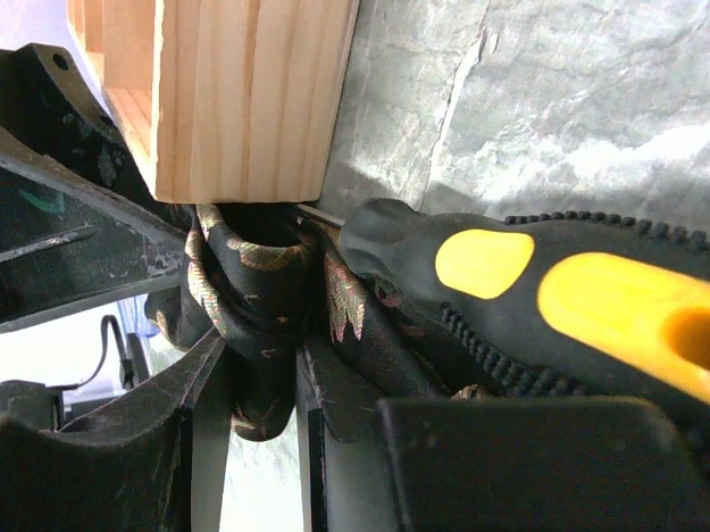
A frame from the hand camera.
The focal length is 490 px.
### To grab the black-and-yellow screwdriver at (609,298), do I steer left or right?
I'm going with right.

